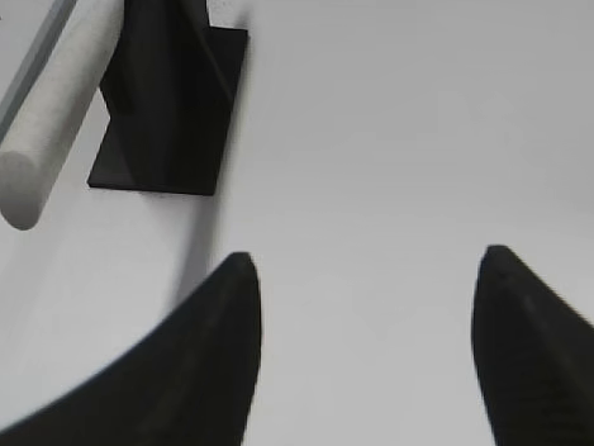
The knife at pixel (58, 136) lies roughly 18 cm from the fingertips.
